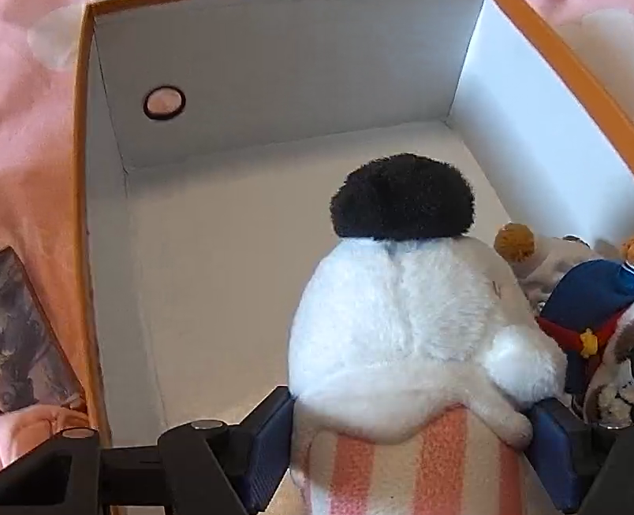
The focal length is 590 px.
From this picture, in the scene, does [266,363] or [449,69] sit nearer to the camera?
[266,363]

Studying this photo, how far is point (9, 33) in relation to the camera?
347 millimetres

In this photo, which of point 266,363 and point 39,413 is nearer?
point 39,413

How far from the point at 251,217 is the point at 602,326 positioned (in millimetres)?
204

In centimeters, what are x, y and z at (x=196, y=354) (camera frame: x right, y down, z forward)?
(-5.9, 4.6, 27.9)

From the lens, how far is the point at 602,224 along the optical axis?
25.0 centimetres

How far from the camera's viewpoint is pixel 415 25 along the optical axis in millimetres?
306

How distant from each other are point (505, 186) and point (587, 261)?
6.05 inches

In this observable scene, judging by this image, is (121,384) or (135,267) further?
(135,267)

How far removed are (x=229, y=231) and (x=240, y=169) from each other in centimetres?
4.3

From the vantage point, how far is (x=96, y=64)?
0.259 metres

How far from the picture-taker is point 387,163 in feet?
0.477

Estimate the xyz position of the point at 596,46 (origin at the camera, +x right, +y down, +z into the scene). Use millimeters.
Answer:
(174, -137, 329)

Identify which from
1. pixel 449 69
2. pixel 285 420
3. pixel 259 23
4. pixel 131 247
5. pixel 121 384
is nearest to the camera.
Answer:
pixel 285 420

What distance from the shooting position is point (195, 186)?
333mm

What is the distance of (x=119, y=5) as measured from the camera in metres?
0.245

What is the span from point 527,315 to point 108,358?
13.0 cm

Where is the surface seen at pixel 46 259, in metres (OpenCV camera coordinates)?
(-0.144, 0.001, 0.290)

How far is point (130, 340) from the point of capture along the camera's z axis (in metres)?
0.239

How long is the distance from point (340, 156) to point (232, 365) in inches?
5.70

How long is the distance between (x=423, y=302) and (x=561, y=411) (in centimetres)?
4.1

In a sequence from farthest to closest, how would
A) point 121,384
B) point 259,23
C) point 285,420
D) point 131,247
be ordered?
point 131,247
point 259,23
point 121,384
point 285,420

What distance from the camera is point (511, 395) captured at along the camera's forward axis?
0.129 m
